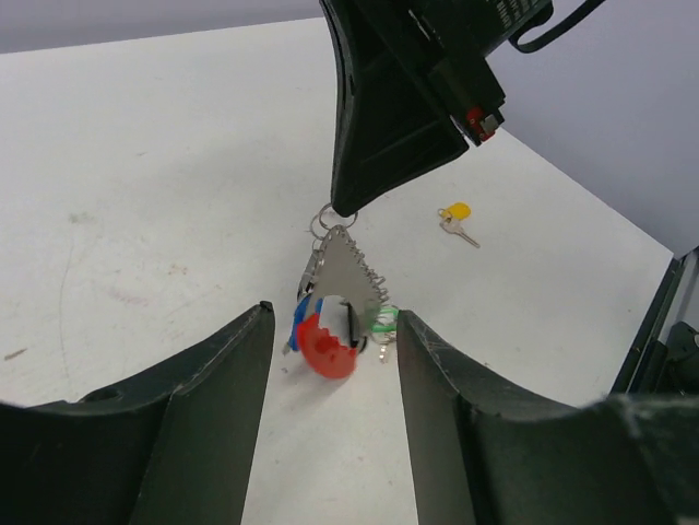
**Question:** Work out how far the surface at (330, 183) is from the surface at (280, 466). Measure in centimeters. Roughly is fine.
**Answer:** 31

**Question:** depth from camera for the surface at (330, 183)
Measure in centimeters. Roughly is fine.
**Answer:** 50

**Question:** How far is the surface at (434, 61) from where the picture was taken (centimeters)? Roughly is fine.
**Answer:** 18

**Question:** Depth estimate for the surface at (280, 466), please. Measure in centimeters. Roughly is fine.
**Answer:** 29

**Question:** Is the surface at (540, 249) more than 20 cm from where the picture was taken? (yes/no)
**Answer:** Yes

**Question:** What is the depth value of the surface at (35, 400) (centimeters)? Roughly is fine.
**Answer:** 28

